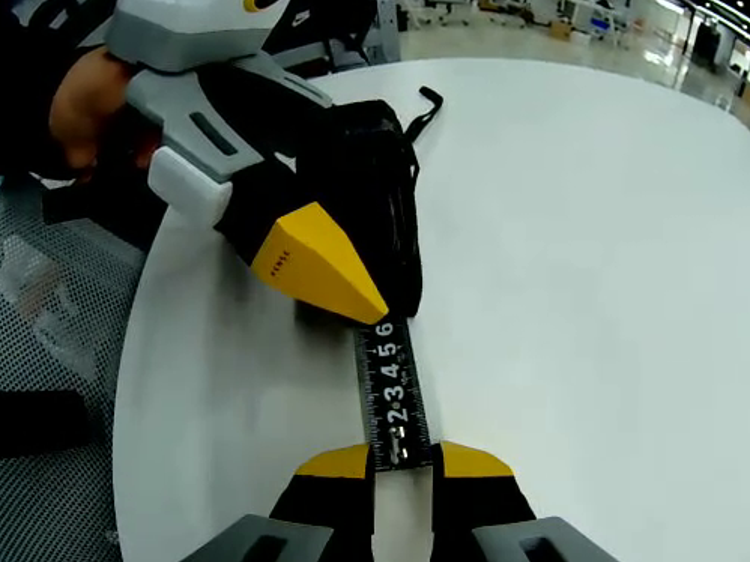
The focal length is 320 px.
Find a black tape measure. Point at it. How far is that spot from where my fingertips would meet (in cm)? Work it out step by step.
Where the fingertips would meet: at (416, 429), depth ≈ 12.5 cm
Black tape measure: at (393, 406), depth ≈ 11.4 cm
Ahead = object depth - fingertip depth = 11.4 - 12.5 = -1.1 cm
Right of the fingertips ≈ -0.9 cm
Down from the fingertips ≈ -1.6 cm
Distance = sqrt(ahead^2 + right^2 + down^2) = sqrt((-1.1)^2 + (-0.9)^2 + (-1.6)^2) = 2.1 cm
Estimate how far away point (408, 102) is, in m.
0.283
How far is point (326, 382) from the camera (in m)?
0.139
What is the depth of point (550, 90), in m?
0.260
